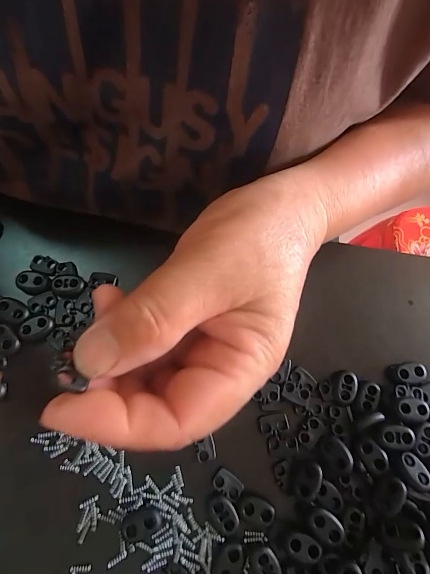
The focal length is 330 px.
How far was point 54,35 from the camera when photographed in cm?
14.6

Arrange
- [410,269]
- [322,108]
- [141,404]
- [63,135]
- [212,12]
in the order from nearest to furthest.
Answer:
[141,404]
[212,12]
[322,108]
[63,135]
[410,269]

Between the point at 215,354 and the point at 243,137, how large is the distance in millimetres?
110

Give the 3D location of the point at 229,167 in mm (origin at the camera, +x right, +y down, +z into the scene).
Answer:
(8, -65, 177)

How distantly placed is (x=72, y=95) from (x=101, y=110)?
0.050 feet

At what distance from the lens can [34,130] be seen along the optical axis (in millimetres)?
183

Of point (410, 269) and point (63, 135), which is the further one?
point (410, 269)

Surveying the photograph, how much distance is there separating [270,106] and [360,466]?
0.655ft

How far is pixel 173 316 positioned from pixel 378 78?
0.527ft

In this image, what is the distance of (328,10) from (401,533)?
25.2 centimetres

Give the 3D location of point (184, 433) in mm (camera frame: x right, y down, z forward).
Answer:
(-10, 47, 105)

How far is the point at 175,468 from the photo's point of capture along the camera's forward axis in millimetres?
197

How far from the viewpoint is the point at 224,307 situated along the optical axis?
116 millimetres

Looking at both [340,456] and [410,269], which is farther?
[410,269]

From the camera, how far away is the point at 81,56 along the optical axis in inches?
6.03

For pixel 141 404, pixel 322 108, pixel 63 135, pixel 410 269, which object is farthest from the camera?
pixel 410 269

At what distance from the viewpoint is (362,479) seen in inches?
7.50

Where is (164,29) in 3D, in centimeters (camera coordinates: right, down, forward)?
(-2.2, -11.3, 14.4)

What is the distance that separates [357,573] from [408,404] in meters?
0.094

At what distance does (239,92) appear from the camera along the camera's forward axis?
5.87 inches

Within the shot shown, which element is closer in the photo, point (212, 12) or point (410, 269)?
point (212, 12)

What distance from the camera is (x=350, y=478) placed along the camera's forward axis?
0.633 feet

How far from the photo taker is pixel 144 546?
18.3cm
